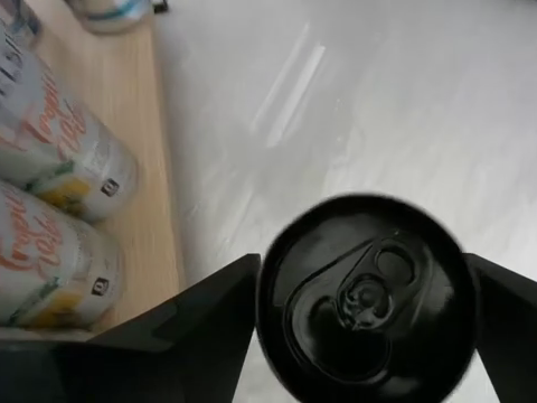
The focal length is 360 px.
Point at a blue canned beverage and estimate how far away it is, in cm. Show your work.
Pixel: (106, 16)
Edge pixels: (76, 16), (145, 16)
Size in the image = 145 - 76 = 69 px
True size ≈ 4.5 cm
Distance = focal length · true size / size in the image = 360 · 4.5 / 69 = 23.5 cm
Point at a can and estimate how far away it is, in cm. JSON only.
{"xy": [36, 140], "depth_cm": 14.0}
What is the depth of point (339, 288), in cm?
9.2
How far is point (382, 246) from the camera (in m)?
0.095
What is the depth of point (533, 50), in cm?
30.7
